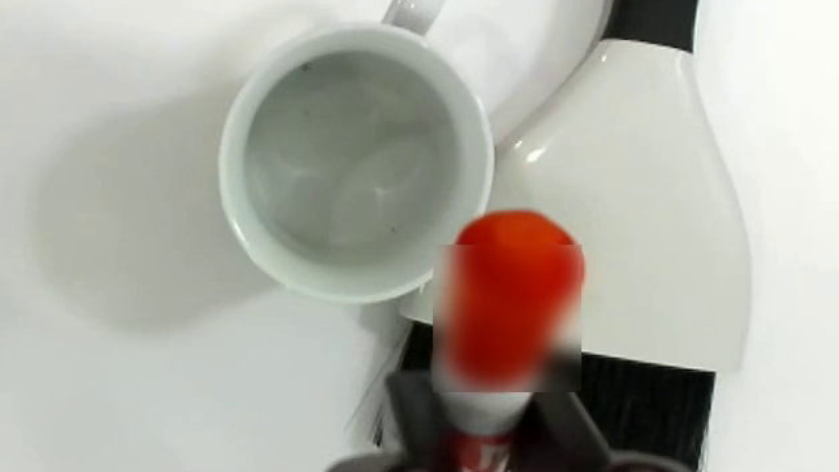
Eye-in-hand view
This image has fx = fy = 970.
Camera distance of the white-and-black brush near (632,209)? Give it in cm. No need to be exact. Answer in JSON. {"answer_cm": 42}
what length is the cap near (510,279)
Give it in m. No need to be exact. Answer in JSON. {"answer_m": 0.03}
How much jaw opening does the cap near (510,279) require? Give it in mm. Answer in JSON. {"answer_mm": 18}
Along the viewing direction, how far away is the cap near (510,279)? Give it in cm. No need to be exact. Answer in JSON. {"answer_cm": 14}
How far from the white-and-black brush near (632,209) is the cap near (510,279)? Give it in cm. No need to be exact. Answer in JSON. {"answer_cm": 31}
